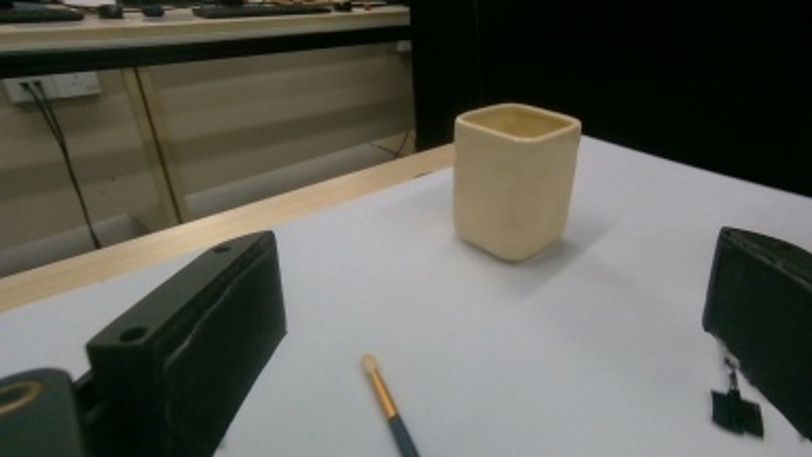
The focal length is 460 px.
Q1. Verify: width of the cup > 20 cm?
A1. no

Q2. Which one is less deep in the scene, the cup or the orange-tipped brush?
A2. the orange-tipped brush

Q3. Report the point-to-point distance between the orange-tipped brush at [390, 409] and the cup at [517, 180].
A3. about 18.2 cm

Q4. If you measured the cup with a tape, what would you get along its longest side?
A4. about 14.0 cm

